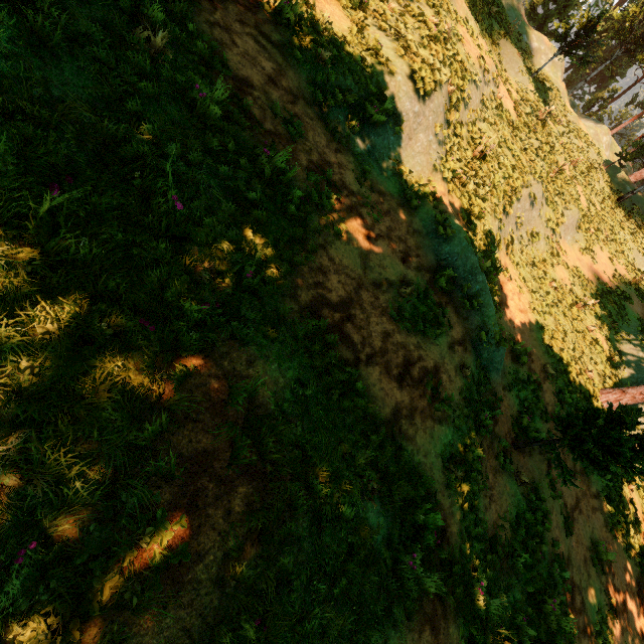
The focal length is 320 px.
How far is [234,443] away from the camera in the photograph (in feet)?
9.81

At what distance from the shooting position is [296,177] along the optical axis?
5762 millimetres

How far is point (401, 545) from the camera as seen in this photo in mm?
4637

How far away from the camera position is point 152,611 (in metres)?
2.23

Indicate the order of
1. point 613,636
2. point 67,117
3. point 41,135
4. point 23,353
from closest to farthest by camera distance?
point 23,353 → point 41,135 → point 67,117 → point 613,636

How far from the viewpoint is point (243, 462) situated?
2.91 metres

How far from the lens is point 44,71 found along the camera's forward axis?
2.86 m

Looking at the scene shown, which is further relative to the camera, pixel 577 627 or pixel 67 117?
pixel 577 627

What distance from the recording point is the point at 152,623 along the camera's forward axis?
2.21 metres

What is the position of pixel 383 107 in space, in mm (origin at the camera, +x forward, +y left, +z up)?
(7754, -1490, 5173)

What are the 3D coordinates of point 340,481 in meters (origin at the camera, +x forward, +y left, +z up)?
(3.71, -0.21, -1.84)

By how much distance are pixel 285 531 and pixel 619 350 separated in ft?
64.8

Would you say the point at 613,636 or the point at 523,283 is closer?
the point at 613,636

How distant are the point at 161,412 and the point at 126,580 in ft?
3.61

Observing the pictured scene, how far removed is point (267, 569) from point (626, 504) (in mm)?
15460

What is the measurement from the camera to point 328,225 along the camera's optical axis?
19.6ft

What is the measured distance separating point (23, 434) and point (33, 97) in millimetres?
2701

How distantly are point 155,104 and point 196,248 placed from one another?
6.11ft

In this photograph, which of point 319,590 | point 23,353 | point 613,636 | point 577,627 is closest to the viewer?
point 23,353

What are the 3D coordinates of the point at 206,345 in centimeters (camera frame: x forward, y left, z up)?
(322, 115, -24)

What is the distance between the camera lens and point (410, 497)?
514 centimetres

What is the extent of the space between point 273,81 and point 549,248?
15619mm

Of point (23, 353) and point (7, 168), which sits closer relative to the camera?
point (23, 353)
